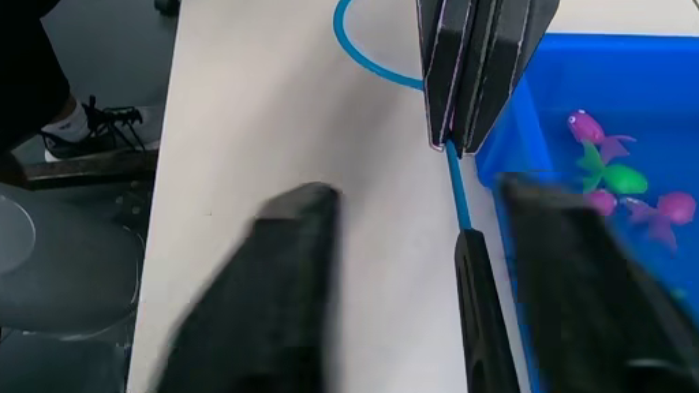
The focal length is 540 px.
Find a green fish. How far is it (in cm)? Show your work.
Location: (624, 180)
Opposite edges: (578, 161), (631, 194)
Span in pixels = √((631 - 578)² + (194 - 161)²) = 62 px
True span ≈ 3.2 cm
Depth = focal length · true span / span in pixels = 540 · 3.2 / 62 = 27.9 cm
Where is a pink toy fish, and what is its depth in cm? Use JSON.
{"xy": [585, 128], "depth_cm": 29.4}
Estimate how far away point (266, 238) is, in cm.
7.3
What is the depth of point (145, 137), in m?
1.012
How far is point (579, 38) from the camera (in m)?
0.271
